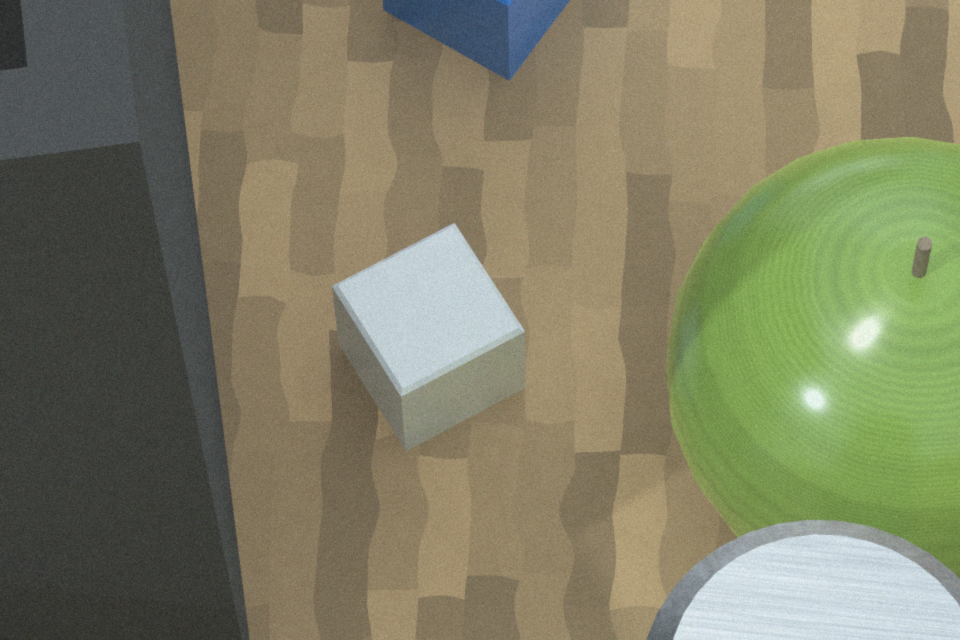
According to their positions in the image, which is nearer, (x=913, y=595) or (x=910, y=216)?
(x=913, y=595)

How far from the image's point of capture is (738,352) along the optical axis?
61.8cm

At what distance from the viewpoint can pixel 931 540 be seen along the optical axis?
24.24 inches

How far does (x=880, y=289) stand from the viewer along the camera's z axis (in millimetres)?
610

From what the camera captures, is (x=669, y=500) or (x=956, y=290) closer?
(x=956, y=290)

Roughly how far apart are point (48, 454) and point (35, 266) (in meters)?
0.059

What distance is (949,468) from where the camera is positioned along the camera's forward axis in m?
0.608

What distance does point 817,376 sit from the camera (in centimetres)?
60.9

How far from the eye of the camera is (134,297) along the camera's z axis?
0.497 metres

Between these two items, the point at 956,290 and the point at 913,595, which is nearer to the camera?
the point at 913,595

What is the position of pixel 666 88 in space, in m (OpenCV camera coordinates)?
(0.036, -0.045, 0.714)

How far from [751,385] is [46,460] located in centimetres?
13.4

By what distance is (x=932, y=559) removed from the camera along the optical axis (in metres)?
0.529

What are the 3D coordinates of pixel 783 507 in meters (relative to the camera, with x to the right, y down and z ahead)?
(0.051, 0.032, 0.620)

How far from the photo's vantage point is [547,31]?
2.363ft

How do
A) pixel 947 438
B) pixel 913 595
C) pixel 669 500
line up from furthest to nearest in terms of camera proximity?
pixel 669 500 > pixel 947 438 > pixel 913 595

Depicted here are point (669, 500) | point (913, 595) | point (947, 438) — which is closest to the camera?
point (913, 595)

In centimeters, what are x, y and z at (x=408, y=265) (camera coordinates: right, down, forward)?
(-1.3, -1.0, 66.9)

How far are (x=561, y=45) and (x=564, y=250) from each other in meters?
0.045

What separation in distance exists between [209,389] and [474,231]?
0.092 m

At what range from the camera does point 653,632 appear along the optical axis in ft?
1.721

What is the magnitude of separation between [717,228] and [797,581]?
128mm

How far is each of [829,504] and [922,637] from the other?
0.096 meters
